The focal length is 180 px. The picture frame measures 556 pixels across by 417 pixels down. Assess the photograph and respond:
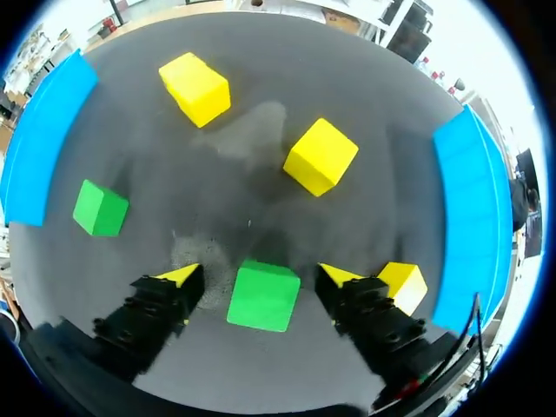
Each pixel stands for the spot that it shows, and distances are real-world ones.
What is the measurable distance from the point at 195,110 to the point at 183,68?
0.04 metres

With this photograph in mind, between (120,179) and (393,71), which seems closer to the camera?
(120,179)

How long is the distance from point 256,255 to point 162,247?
0.06 metres

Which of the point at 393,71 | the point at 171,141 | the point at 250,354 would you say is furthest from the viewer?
the point at 393,71

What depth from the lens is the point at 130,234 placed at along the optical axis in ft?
0.34

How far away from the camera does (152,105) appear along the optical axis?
0.12m

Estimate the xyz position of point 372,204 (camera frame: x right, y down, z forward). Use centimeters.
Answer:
(7.4, 0.1, 11.6)

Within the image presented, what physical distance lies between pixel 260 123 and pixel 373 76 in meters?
0.15

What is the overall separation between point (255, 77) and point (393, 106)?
141mm

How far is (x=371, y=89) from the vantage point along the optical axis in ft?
0.45

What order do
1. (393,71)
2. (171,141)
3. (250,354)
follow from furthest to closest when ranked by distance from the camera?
(393,71)
(171,141)
(250,354)

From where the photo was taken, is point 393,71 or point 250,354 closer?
point 250,354

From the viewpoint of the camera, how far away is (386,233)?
0.11 metres

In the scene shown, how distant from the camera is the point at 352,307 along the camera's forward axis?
0.06m

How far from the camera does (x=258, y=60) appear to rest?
5.36 inches

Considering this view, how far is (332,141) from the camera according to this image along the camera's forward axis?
0.09 m

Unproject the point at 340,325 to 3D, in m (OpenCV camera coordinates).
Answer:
(0.032, 0.054, 0.064)

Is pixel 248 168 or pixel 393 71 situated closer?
pixel 248 168

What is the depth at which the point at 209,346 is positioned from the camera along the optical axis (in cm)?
9.2

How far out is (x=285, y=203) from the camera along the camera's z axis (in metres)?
0.11

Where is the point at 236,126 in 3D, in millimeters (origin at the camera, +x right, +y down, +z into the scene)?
(-22, -54, 121)

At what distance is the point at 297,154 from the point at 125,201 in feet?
0.39
